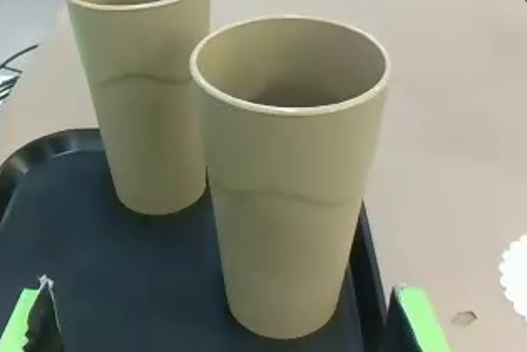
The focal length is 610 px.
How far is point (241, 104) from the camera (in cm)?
22.7
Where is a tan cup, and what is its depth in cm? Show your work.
Location: (290, 86)
Endpoints: (211, 189), (368, 164)
Apparent size = √((368 − 211)² + (189 − 164)²) = 159 px
Real size ≈ 7.1 cm
Distance = focal length × real size ÷ apparent size = 610 × 7.1 ÷ 159 = 27.2 cm
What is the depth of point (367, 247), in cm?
35.7
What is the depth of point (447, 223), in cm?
39.0
